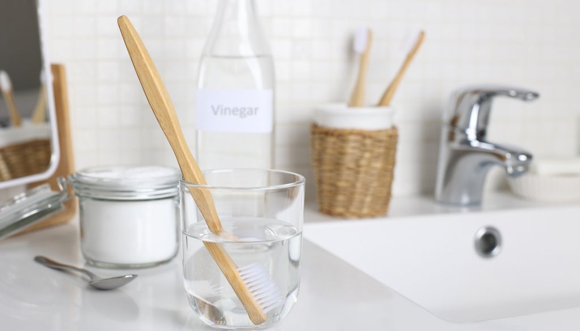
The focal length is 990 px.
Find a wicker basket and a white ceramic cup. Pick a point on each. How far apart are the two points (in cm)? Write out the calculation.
Wicker basket: pixel (354, 170), depth ≈ 91.7 cm
White ceramic cup: pixel (354, 117), depth ≈ 91.1 cm
Gap across the image ≈ 4.9 cm
Depth gap = 91.7 - 91.1 = 0.6 cm
Straight-line distance = sqrt(gap across the image^2 + depth gap^2) = sqrt(4.9^2 + 0.6^2) = 4.9 cm
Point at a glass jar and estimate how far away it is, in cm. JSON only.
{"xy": [127, 214], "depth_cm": 72.2}
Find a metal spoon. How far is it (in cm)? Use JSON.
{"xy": [91, 275], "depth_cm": 69.4}
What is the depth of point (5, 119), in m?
0.804
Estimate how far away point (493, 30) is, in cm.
107.8
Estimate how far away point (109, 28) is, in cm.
90.9
